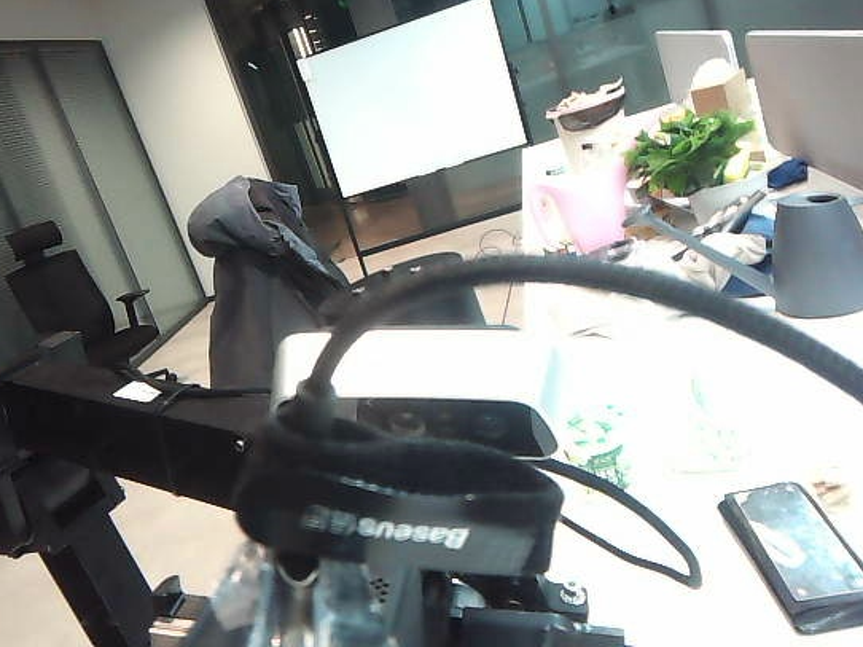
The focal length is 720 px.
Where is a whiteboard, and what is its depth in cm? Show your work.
Position in the image: (411, 101)
Endpoints: (320, 124), (507, 69)
Apparent span = sqrt((507 - 320)^2 + (124 - 69)^2) = 195 px
Actual span: about 117.6 cm
Distance = focal length * actual span / apparent span = 720 * 117.6 / 195 = 434.2 cm
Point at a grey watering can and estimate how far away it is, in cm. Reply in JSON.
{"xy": [819, 252], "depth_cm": 108.6}
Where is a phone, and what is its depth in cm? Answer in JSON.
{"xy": [814, 574], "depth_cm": 62.5}
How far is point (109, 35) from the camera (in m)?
5.673
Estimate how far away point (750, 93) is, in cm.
213.0
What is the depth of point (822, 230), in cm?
108.1
